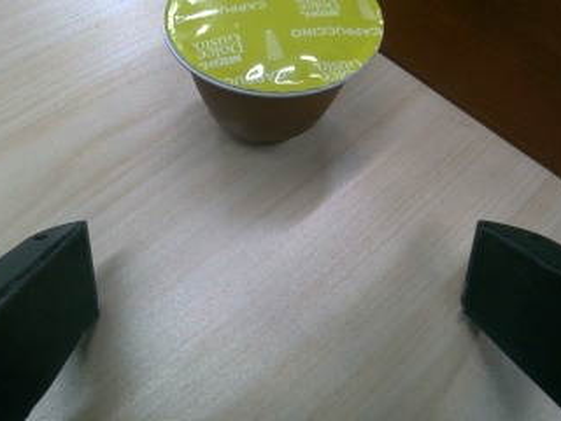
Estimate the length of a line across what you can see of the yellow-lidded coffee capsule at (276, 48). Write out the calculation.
Real span: about 4.8 cm
Edge pixels: (172, 48), (377, 48)
Apparent span = 377 - 172 = 205 px
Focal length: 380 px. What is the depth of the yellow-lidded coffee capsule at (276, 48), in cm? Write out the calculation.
Depth = focal length * real span / apparent span = 380 * 4.8 / 205 = 8.9 cm
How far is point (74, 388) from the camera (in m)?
0.092
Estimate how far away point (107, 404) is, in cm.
9.1
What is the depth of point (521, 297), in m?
0.071
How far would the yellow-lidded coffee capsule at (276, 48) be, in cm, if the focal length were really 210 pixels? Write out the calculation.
Depth = focal length * real span / apparent span = 210 * 4.8 / 205 = 4.9 cm
